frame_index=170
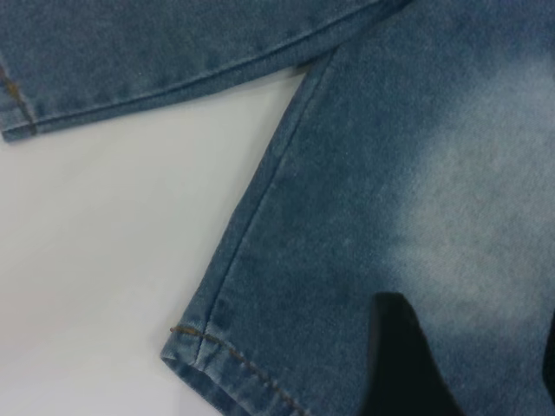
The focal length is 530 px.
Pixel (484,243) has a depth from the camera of 26.8 cm.
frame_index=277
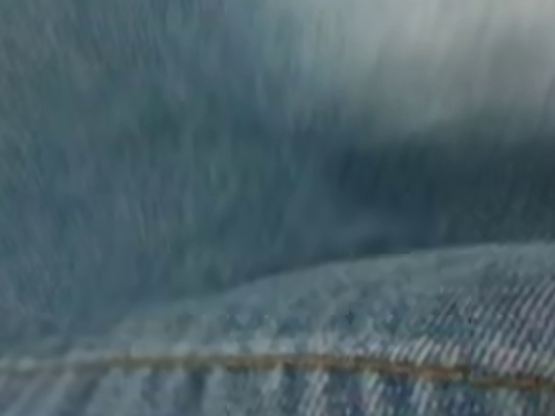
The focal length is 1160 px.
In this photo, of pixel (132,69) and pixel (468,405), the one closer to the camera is pixel (468,405).
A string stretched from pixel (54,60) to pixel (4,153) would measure 1.7 cm.
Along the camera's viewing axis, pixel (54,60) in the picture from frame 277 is 18.5 cm out.
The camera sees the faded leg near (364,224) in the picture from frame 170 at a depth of 26.7 cm.
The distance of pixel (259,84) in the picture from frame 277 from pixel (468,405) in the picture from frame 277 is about 6.9 cm.
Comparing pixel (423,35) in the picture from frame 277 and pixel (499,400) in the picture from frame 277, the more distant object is pixel (423,35) in the picture from frame 277.
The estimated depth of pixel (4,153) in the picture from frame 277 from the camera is 18.8 cm.
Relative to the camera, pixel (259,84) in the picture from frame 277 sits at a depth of 17.8 cm.
